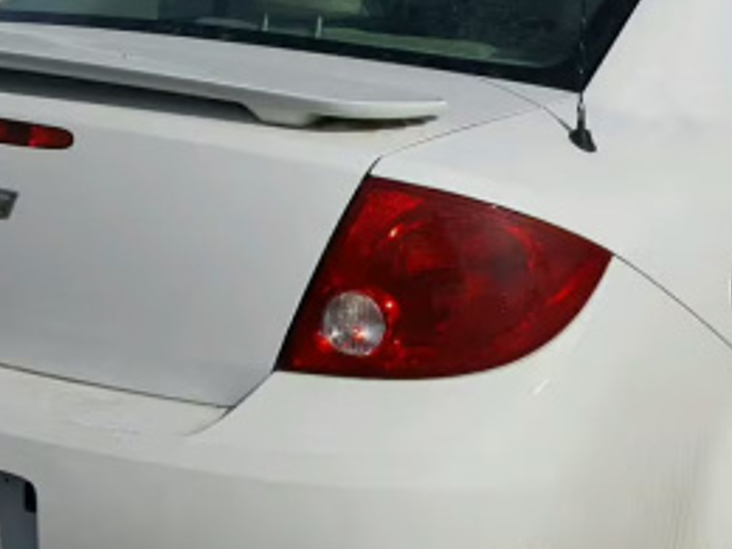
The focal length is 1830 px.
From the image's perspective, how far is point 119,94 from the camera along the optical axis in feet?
8.63

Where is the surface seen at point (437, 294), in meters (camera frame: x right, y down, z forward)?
(0.09, 0.03, 2.39)

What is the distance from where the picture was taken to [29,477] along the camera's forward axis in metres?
2.53

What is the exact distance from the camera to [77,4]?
11.3 ft

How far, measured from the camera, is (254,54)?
9.59 feet

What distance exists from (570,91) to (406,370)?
1.91 ft

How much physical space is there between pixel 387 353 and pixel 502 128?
38 cm

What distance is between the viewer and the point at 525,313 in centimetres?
238

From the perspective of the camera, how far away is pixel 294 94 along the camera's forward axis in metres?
2.45

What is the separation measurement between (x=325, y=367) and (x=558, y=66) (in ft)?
2.23

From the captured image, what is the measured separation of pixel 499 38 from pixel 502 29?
0.07ft

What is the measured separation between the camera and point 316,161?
2.43 m

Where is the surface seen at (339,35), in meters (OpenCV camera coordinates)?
(-0.04, -0.40, 3.05)

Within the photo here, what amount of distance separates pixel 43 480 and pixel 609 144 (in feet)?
3.00

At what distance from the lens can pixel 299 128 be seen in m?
2.50

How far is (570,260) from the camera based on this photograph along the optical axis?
241 centimetres

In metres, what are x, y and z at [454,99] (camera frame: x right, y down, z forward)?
(0.13, -0.25, 2.66)
